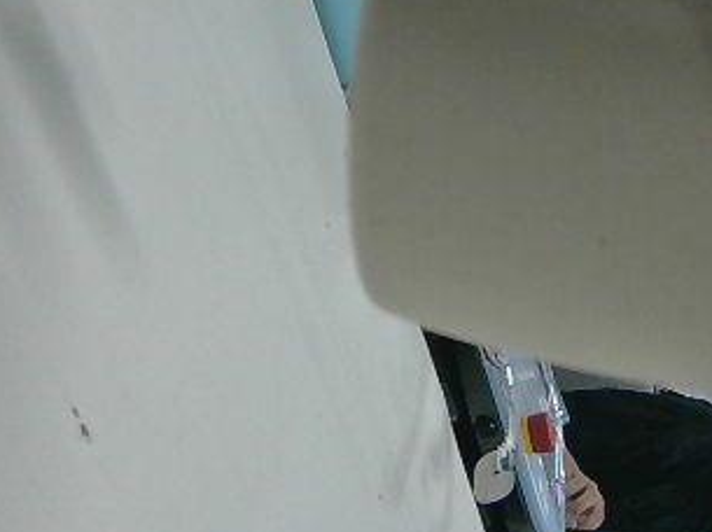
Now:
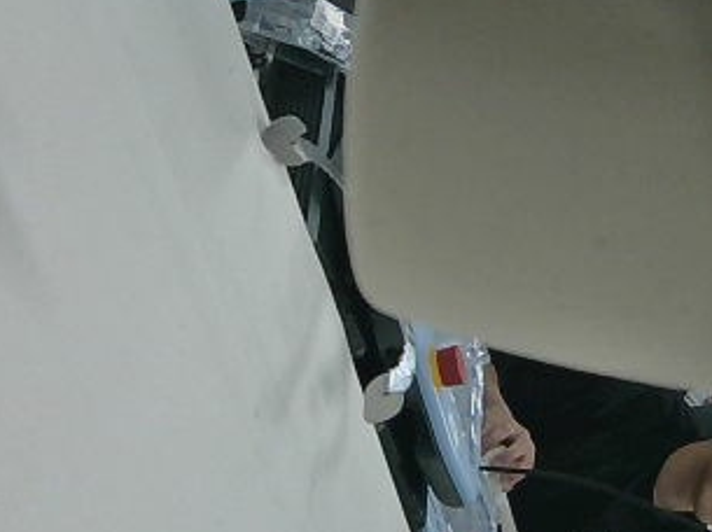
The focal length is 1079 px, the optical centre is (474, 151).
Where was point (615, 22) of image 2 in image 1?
moved
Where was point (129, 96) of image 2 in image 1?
[269, 192]
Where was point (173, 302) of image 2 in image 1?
[311, 391]
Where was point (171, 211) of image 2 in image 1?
[305, 301]
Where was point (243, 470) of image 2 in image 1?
out of view
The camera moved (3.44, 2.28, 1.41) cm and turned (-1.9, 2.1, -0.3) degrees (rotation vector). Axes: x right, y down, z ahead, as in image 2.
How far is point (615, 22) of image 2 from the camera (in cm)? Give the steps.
Match in image 1: it moved, so can't triangulate
Estimated depth ~ 10.8 cm
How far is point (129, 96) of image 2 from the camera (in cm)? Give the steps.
Match in image 1: (269, 192)
Lens distortion: small
With the camera's turn undone = (269, 192) rotated by (1.9, -2.1, 0.3) degrees = (228, 155)
Parallax in x = 228 - 129 = 99 px
Pixels from centre = 228 - 474 = -246 px
Depth = (focal length * move right - pixels from centre * move ahead) / parallax = (1079 * 3.44 - (-246) * 1.41) / 99 = (3711.76 - (-346.86)) / 99 = 4058.62 / 99 = 41.0 cm
